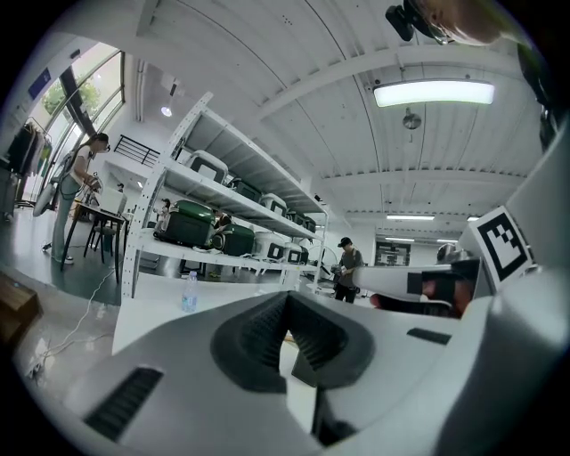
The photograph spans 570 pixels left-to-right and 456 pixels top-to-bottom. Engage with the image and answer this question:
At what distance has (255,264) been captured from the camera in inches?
39.43

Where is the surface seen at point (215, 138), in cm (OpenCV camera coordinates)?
(-56.1, -71.2, 88.1)

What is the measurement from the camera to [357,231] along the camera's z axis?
5.015 meters

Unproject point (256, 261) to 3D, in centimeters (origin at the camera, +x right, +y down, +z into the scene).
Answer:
(-23.2, 26.3, 102.1)

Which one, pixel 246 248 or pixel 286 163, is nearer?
pixel 246 248

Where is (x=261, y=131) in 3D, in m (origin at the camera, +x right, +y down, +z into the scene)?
(-0.343, -1.369, 1.649)

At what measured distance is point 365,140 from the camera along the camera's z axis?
5.341 feet

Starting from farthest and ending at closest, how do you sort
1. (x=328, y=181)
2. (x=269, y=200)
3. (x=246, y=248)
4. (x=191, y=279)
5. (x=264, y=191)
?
(x=328, y=181) > (x=264, y=191) > (x=269, y=200) > (x=246, y=248) > (x=191, y=279)

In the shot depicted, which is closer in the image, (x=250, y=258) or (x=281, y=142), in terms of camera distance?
(x=250, y=258)

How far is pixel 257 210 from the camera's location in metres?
1.007

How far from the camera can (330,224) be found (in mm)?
5616

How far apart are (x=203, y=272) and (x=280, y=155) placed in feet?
8.636

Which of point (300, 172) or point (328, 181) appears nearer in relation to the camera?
point (300, 172)

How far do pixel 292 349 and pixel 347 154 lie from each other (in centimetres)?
260.9

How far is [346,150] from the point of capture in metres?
1.953

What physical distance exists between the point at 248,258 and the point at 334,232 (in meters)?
4.964

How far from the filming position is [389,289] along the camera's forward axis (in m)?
0.105

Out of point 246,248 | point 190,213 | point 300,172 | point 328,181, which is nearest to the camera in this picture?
point 190,213

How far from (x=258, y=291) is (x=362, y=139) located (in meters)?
2.556

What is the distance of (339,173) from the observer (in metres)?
2.608

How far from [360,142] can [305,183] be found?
3.946ft

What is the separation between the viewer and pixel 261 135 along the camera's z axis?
5.681 ft

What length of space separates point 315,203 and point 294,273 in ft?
3.881
